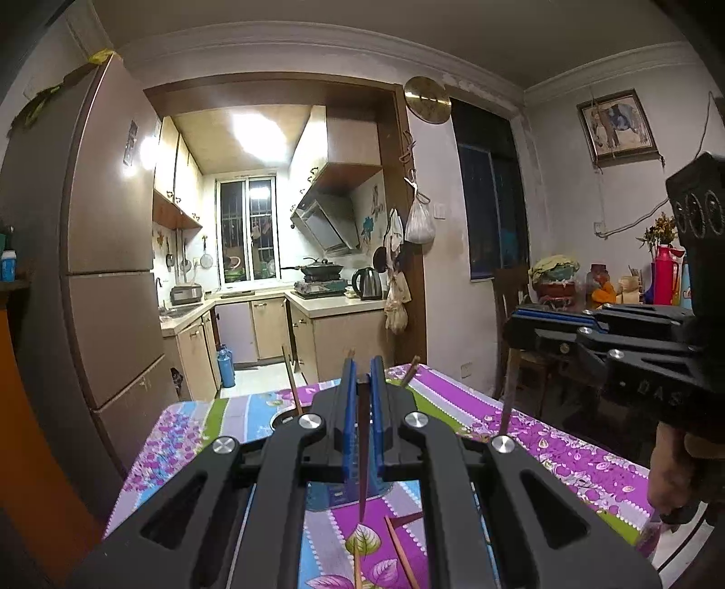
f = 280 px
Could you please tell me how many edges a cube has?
A cube has twelve edges.
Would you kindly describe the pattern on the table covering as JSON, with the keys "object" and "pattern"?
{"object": "table covering", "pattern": "coloured stripes with flowers and leaves"}
Which has the larger depth value, the surface at (240, 129) or the tablecloth at pixel (566, 453)?
The surface at (240, 129).
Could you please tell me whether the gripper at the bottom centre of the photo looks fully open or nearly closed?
The gripper looks nearly closed, with its two fingertips close together.
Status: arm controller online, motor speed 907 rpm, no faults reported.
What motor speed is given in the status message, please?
907 rpm
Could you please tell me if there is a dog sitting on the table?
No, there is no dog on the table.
What is the distance between the camera and the surface at (496, 382) in meters? Roughly is fine.
Roughly 1.8 m.
